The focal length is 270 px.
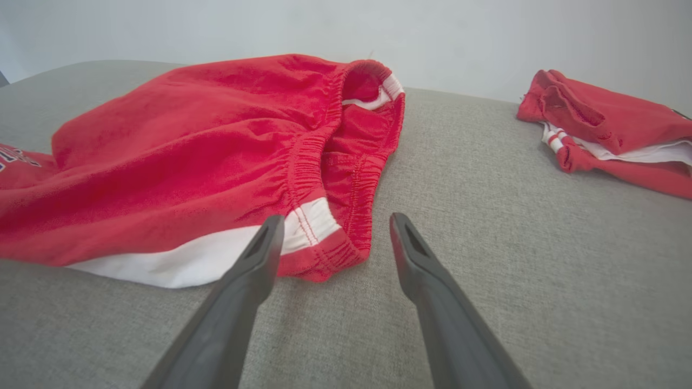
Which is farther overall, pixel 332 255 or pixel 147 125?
pixel 147 125

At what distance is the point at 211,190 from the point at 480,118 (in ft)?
0.89

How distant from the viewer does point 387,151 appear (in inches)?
7.71

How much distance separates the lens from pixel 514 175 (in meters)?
0.20

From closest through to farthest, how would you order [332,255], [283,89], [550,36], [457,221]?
1. [332,255]
2. [457,221]
3. [283,89]
4. [550,36]

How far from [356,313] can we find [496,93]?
522 millimetres

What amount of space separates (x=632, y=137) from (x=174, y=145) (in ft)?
1.12

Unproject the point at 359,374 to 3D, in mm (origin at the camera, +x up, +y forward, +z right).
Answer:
(-68, 111, 5)

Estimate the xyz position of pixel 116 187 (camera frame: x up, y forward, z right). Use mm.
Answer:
(16, 148, -132)

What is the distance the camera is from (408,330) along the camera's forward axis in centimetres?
12.3

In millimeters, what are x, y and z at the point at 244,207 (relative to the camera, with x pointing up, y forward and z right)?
(4, 142, -55)

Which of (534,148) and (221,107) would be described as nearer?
(221,107)

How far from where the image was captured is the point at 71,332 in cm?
12.0

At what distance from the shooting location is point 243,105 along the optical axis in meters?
0.19

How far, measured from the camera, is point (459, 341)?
61 mm

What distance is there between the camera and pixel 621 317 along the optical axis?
129 mm

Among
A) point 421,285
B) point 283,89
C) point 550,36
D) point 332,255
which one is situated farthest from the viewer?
point 550,36

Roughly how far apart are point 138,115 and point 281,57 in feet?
0.40

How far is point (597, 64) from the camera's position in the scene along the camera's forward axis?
0.41m

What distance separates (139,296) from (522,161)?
0.28 metres

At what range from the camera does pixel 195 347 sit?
5.9 centimetres

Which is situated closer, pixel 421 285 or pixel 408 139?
pixel 421 285

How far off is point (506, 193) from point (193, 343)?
20.3 centimetres
